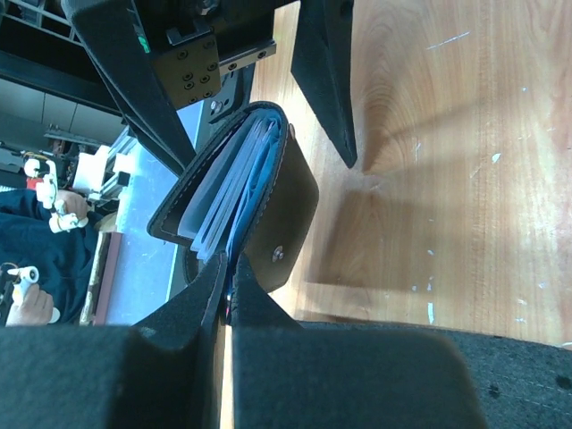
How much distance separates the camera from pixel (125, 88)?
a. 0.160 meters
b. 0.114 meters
a
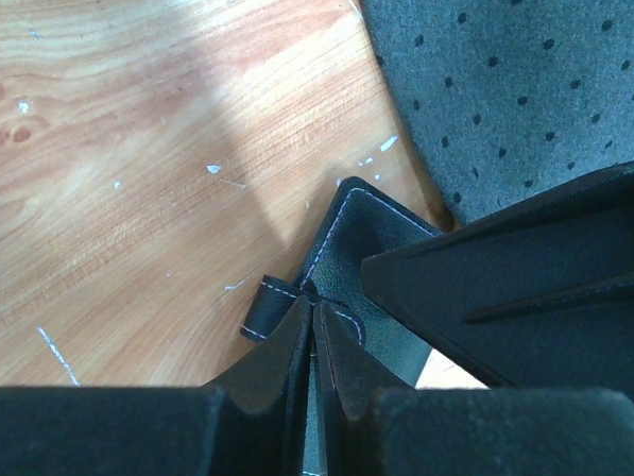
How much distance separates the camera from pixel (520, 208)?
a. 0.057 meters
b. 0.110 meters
b
